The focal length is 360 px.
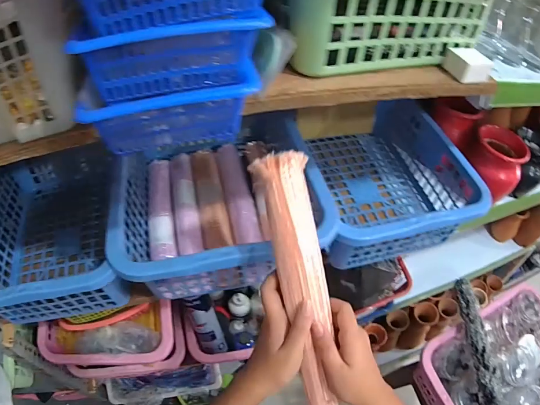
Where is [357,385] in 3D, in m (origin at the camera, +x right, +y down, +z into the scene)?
(0.093, 0.194, 0.333)

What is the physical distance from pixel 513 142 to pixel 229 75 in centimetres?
67.9

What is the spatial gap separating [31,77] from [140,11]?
138mm

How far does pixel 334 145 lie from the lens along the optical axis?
31.62 inches

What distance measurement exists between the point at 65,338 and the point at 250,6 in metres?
0.80

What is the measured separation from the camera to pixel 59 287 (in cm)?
40.7

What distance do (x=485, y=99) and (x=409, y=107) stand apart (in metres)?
0.32

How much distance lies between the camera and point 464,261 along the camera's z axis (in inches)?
44.80

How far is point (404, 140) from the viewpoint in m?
0.75

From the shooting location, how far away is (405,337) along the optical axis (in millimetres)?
1270

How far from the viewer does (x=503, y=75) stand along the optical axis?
0.43 m

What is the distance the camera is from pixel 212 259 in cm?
42.5

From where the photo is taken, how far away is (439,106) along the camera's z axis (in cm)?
69.7

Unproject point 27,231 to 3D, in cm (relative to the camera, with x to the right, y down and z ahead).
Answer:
(-50.7, 5.9, 61.5)

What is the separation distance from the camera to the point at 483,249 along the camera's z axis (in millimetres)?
1147

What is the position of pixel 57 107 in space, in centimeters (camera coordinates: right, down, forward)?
(-18.2, -8.1, 25.6)
